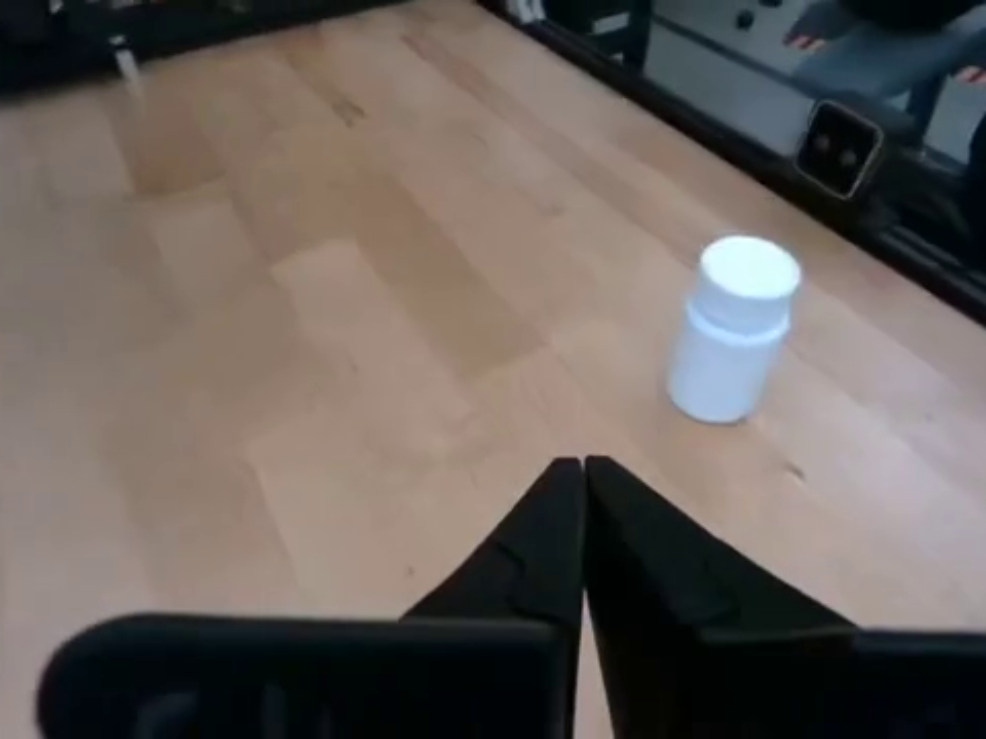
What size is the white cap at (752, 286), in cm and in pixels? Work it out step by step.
Actual span ≈ 3.2 cm
Opposite edges: (699, 276), (792, 294)
Apparent span = √((792 - 699)² + (294 - 276)²) = 95 px
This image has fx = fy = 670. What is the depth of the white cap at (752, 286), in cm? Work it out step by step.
Depth = focal length × actual span / apparent span = 670 × 3.2 / 95 = 22.6 cm
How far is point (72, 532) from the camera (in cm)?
25.0
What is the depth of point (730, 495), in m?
0.257
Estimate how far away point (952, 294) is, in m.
0.332
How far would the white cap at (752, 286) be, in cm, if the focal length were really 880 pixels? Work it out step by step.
Depth = focal length × actual span / apparent span = 880 × 3.2 / 95 = 29.6 cm
